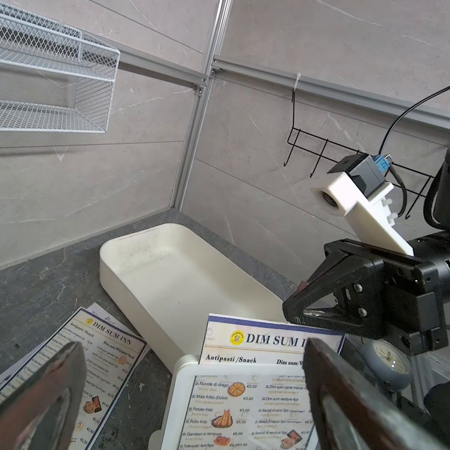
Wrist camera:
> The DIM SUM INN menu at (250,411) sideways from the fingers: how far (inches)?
Roughly 2 inches right.
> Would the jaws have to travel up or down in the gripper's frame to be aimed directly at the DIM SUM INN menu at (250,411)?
Move the gripper down.
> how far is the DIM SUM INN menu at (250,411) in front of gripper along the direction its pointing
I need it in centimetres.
Approximately 7 centimetres.
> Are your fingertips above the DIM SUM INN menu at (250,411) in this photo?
Yes.
